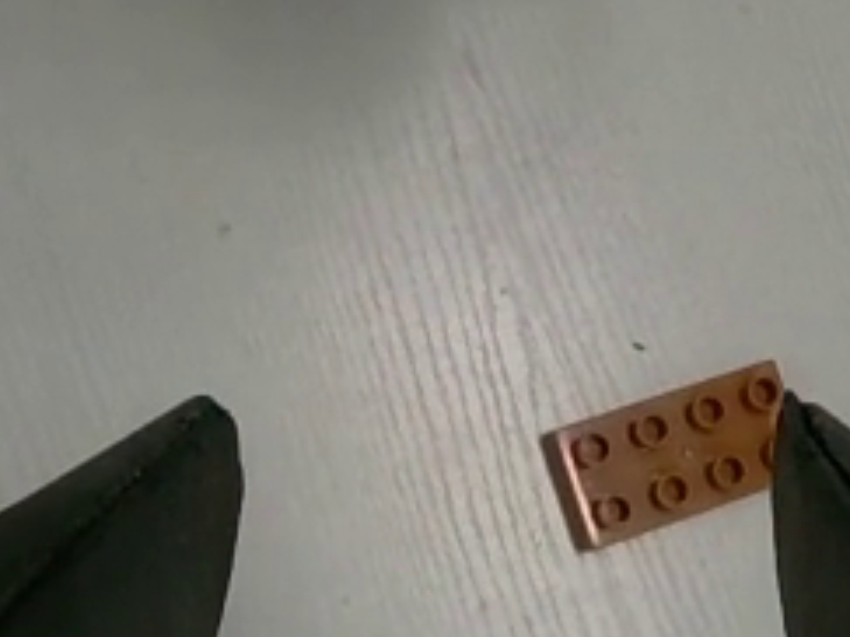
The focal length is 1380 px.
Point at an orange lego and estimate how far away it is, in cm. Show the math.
Location: (648, 463)
Edge pixels: (657, 396), (696, 512)
Size in the image = √((696 - 657)² + (512 - 396)²) = 122 px
Actual size ≈ 3.1 cm
Depth = focal length · actual size / size in the image = 1380 · 3.1 / 122 = 35.1 cm
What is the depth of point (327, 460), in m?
0.336
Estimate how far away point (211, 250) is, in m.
0.340
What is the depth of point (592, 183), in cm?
36.8
